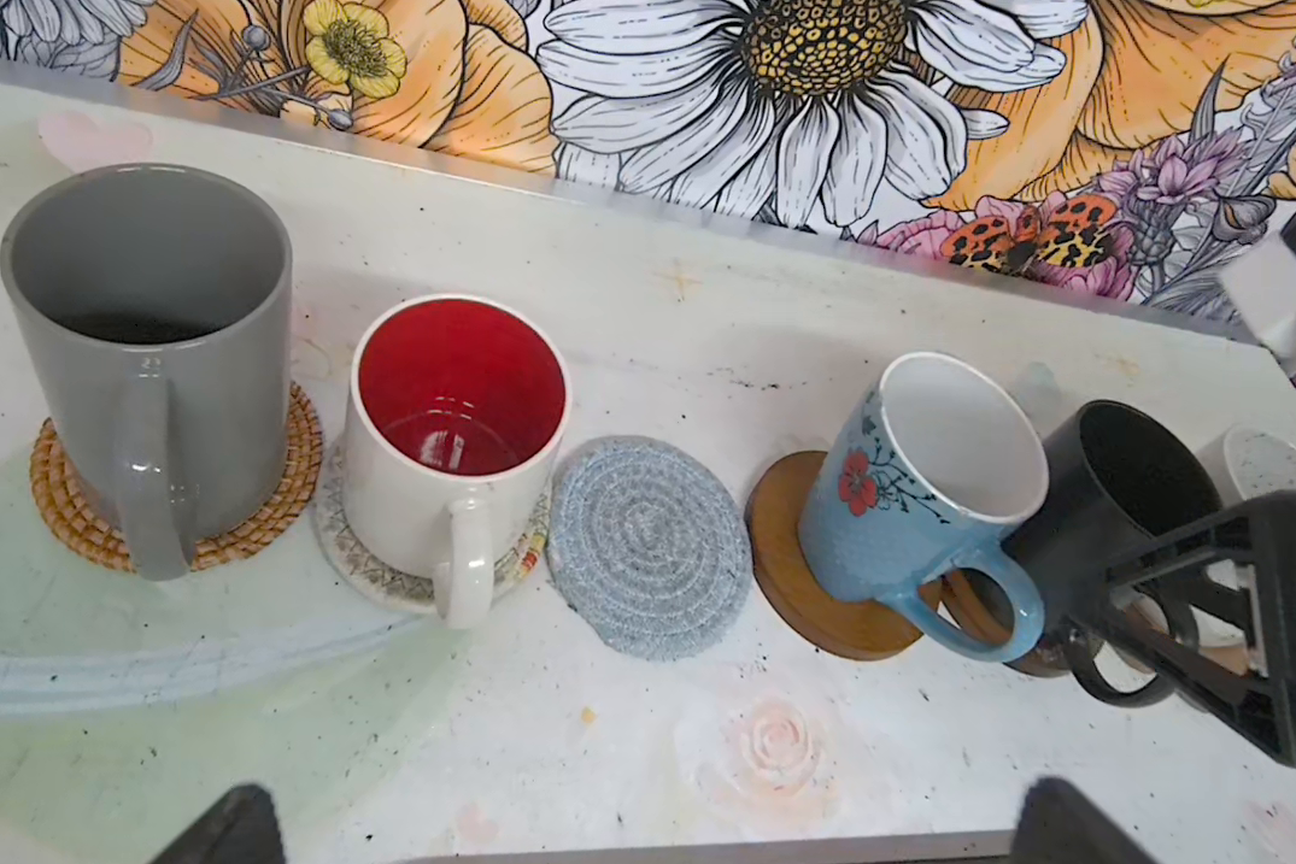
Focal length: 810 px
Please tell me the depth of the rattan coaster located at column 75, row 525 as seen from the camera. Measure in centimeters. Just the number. 31.4
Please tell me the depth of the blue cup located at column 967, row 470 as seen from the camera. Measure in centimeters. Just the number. 38.4
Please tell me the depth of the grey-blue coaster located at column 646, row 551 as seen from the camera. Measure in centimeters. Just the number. 38.9
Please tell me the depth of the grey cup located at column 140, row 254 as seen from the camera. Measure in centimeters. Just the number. 29.4
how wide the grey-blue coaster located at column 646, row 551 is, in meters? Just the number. 0.101
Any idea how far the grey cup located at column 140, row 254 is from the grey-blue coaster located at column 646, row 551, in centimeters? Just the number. 23.7
